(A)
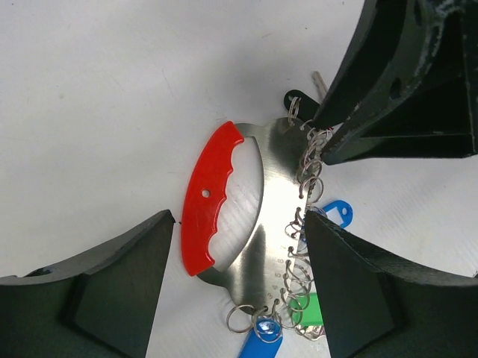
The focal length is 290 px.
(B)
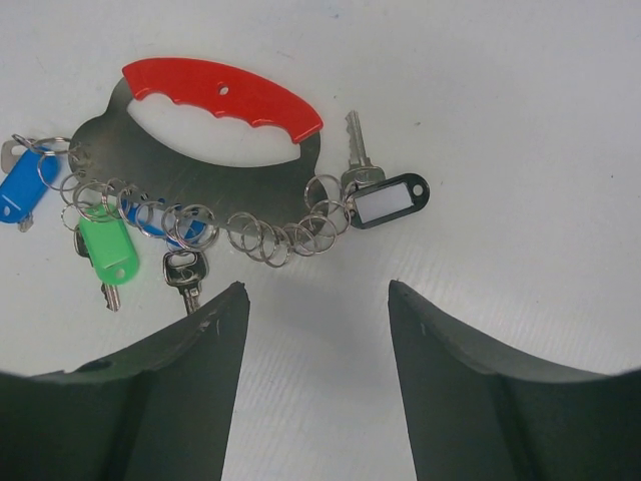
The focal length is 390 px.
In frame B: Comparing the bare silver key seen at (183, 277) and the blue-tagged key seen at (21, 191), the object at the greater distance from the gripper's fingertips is the blue-tagged key.
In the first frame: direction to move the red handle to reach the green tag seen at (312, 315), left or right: right
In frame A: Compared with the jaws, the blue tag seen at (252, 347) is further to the right in the image.
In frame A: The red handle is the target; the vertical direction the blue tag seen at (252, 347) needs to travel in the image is up.
